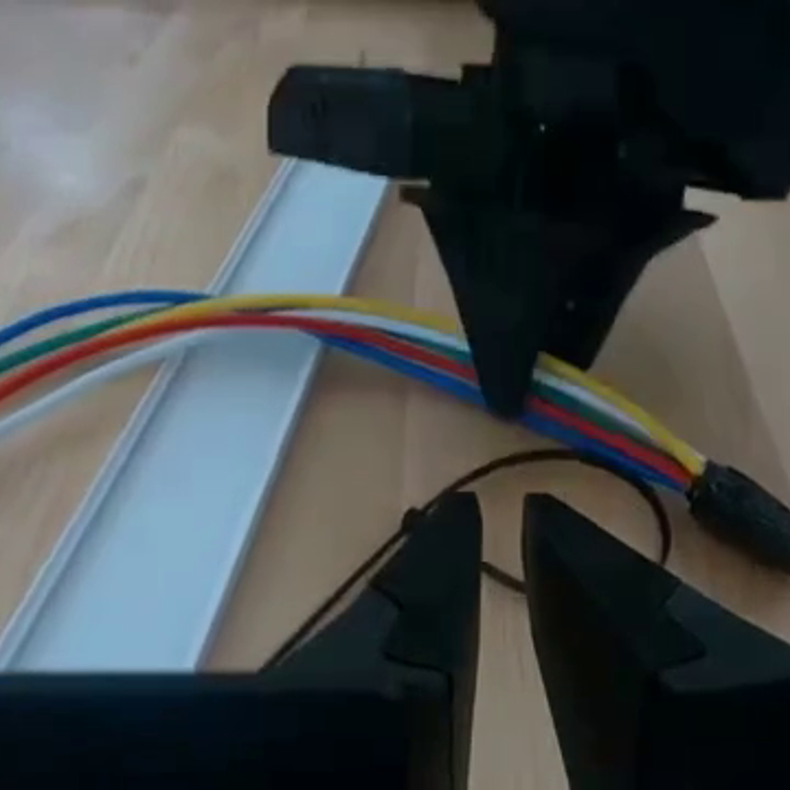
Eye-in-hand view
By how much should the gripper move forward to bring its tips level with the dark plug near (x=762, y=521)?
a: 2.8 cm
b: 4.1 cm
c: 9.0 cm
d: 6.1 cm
c
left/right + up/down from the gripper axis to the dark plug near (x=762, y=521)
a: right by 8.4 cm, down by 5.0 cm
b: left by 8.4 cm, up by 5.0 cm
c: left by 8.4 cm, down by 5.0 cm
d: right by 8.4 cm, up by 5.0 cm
a
